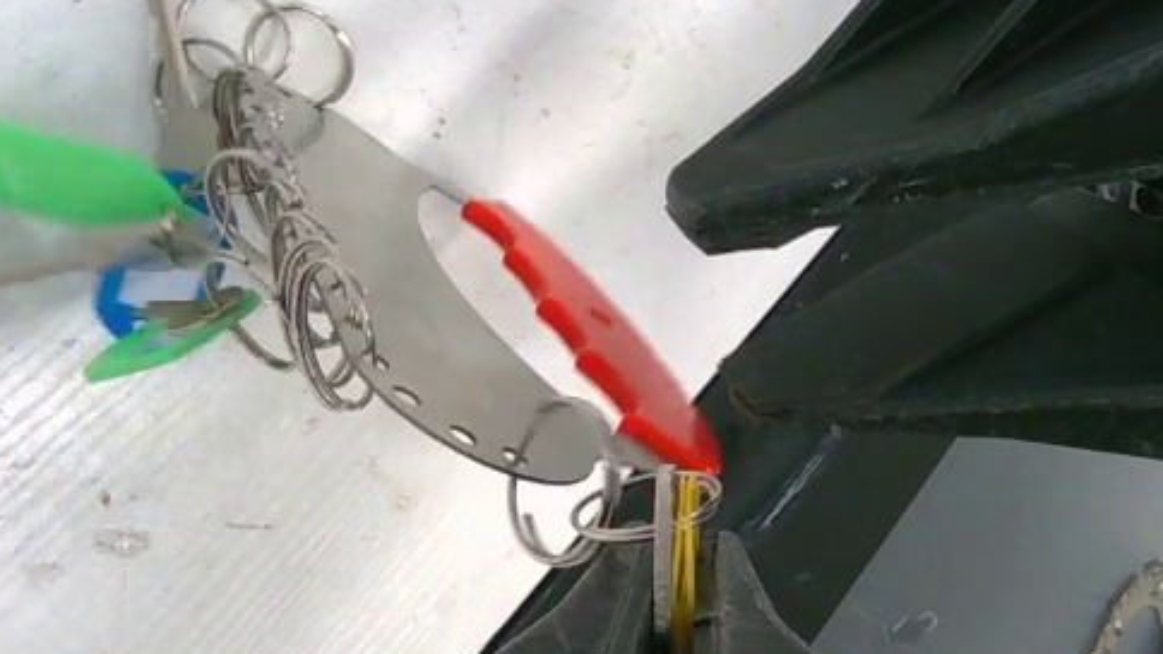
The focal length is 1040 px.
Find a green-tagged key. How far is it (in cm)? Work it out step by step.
Position in the image: (92, 186)
Opposite edges: (51, 216), (70, 139)
Apparent size = √((70 - 51)² + (216 - 139)²) = 79 px
True size ≈ 1.7 cm
Distance = focal length · true size / apparent size = 1040 · 1.7 / 79 = 22.4 cm
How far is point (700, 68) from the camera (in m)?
0.330
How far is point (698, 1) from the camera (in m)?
0.324
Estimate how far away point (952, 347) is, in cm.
16.1
